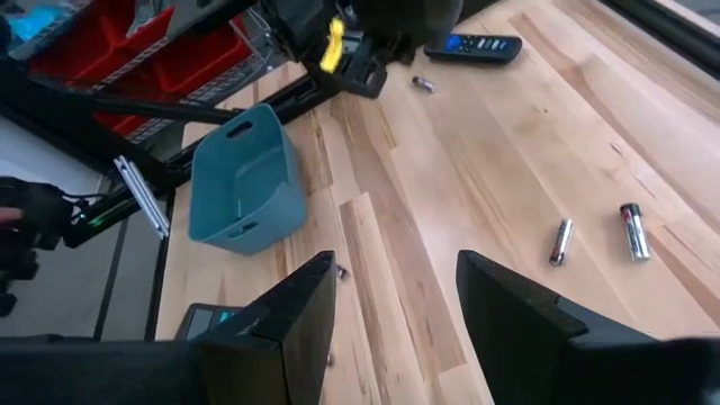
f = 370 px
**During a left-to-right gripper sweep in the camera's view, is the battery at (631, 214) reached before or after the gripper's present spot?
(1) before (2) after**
2

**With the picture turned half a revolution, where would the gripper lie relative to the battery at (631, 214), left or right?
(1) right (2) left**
1

